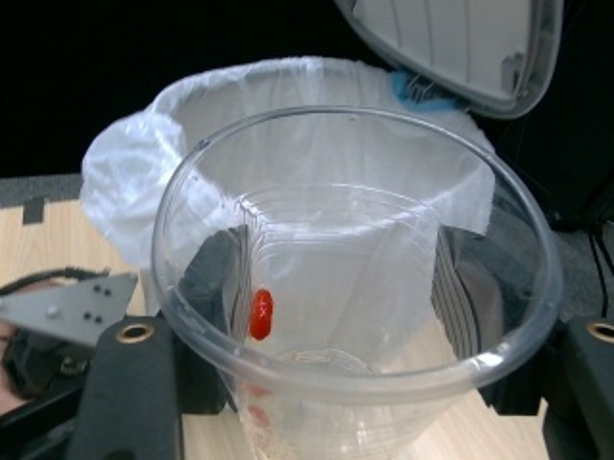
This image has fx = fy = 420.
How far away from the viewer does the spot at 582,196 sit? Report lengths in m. 1.51 m.
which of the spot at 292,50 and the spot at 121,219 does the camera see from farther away The spot at 292,50.
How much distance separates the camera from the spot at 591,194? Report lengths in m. 1.48 m.
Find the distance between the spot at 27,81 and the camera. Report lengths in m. 1.09 m.
